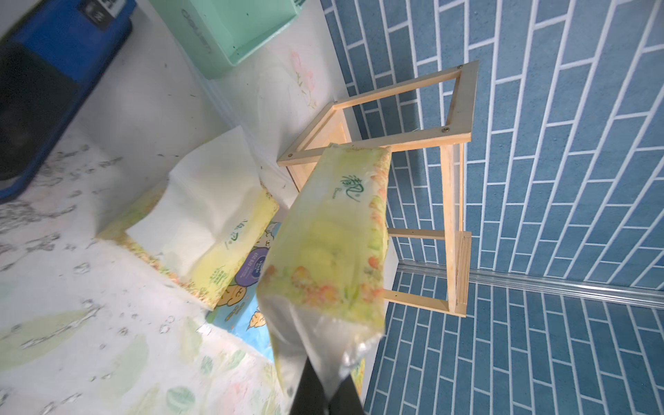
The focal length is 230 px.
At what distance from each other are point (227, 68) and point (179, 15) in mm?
47

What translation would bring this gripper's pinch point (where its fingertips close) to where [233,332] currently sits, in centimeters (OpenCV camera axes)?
(-8.8, 4.9, 13.0)

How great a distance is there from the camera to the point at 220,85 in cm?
25.2

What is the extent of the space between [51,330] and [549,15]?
0.63 meters

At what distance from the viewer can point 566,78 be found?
14.33 inches

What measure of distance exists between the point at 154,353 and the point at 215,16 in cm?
31.8

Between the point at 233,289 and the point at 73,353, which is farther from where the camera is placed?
the point at 233,289

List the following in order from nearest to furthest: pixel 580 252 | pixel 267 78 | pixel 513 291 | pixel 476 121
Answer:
pixel 267 78
pixel 476 121
pixel 580 252
pixel 513 291

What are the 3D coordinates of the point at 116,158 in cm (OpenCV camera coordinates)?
(-16.5, -4.8, 18.4)

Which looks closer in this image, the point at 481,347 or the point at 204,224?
the point at 204,224

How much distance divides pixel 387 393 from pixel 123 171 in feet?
2.66

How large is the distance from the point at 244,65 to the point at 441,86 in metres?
0.37

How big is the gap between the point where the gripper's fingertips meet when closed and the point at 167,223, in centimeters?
13.7

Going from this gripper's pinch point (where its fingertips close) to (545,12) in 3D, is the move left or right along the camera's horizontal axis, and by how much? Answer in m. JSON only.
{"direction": "right", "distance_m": 0.310}

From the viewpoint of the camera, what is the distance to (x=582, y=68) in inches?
13.77

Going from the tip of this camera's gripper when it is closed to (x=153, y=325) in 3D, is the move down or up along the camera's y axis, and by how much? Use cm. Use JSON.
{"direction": "down", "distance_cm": 3.8}

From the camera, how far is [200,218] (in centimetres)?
18.6

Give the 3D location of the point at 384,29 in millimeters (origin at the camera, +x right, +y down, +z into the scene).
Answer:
(107, -323, 416)

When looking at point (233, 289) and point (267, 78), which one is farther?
point (267, 78)

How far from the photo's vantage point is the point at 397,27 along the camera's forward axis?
1.335 ft

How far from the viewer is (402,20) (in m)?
0.40

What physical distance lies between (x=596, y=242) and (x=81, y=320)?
92.4 centimetres

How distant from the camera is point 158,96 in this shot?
20.5cm

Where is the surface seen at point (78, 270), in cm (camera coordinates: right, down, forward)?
(-18.1, 3.3, 17.1)

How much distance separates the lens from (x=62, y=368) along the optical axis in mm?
166

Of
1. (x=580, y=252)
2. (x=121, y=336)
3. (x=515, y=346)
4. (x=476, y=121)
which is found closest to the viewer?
(x=121, y=336)

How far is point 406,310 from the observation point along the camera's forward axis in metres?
0.82
